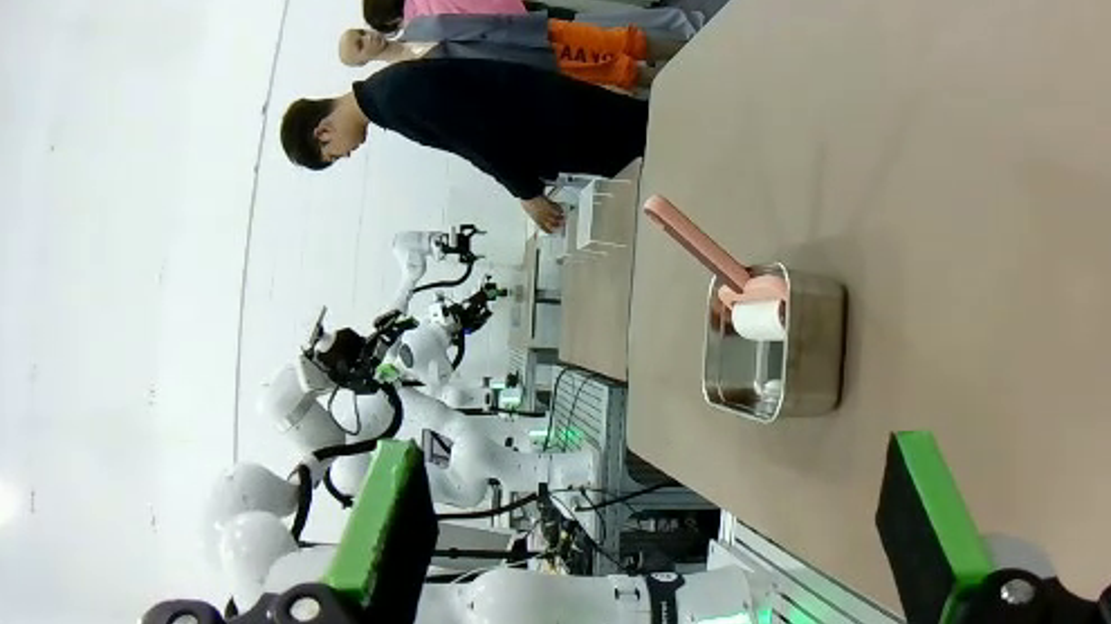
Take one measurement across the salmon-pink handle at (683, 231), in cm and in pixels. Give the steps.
Real size ≈ 10.5 cm
Edge pixels: (649, 201), (743, 284)
Apparent size = √((743 - 649)² + (284 - 201)²) = 125 px
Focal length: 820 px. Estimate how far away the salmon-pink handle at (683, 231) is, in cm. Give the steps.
Depth = focal length × real size / apparent size = 820 × 10.5 / 125 = 68.9 cm
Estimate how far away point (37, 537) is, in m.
3.88
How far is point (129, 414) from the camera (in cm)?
420.2
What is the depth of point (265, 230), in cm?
460.1
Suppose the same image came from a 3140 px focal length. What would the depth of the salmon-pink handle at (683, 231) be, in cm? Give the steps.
Depth = focal length × real size / apparent size = 3140 × 10.5 / 125 = 263.8 cm
